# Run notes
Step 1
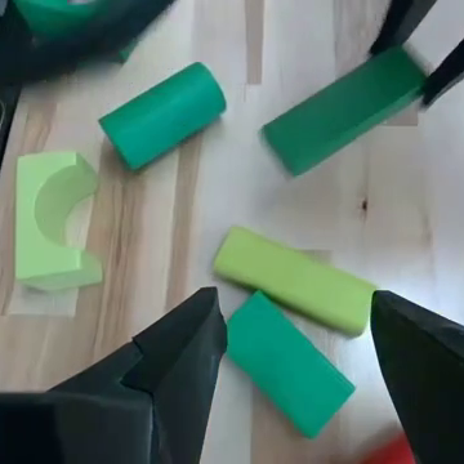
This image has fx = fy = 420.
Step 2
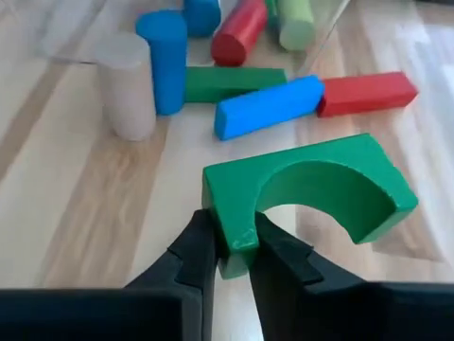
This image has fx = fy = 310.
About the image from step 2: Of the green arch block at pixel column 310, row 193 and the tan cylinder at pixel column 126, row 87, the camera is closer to the green arch block.
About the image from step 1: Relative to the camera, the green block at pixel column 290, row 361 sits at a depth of 7 inches.
